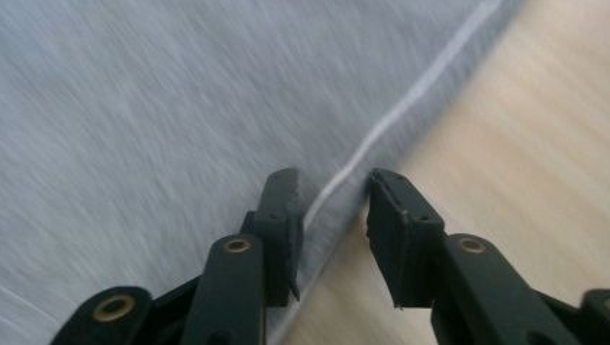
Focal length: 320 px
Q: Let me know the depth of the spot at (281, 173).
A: 10cm
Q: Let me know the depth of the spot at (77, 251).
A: 9cm
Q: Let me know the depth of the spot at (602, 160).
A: 13cm
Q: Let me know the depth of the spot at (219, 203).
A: 10cm
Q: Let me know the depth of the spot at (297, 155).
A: 11cm
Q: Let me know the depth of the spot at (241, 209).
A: 10cm
